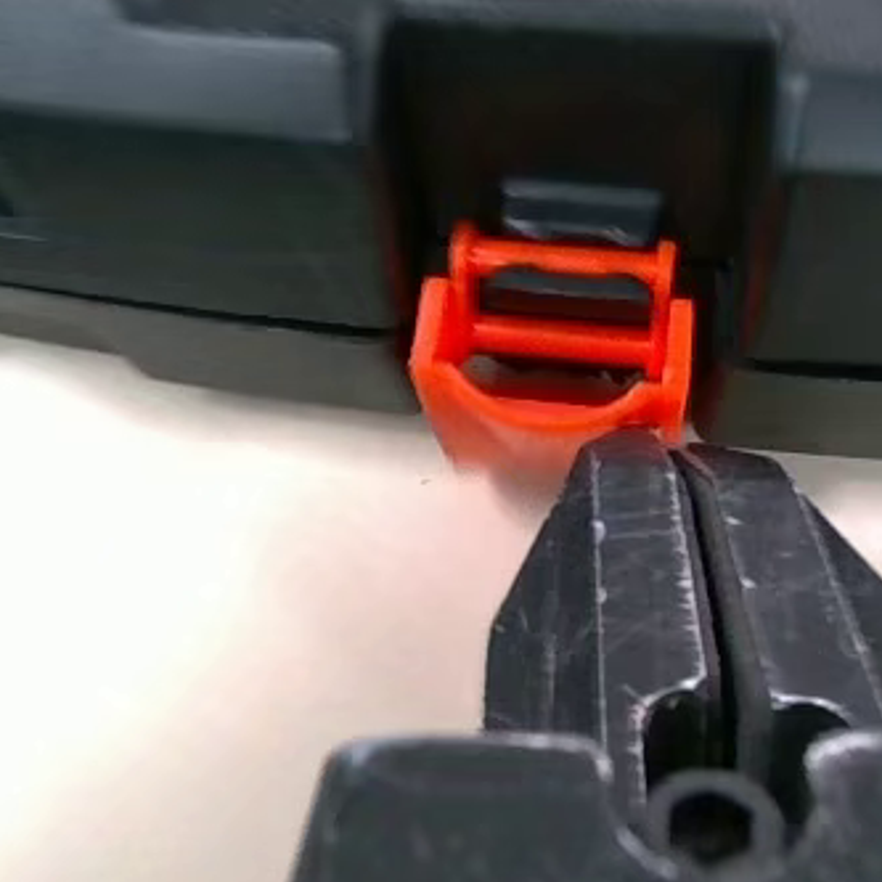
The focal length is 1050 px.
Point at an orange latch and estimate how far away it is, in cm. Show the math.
Position in the image: (528, 430)
Endpoints: (415, 340), (689, 365)
Span in the image = sqrt((689 - 415)**2 + (365 - 340)**2) = 275 px
Real span ~ 2.6 cm
Depth = focal length * real span / span in the image = 1050 * 2.6 / 275 = 9.9 cm
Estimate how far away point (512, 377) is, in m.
0.103
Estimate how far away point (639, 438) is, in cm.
9.3
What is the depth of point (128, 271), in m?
0.110
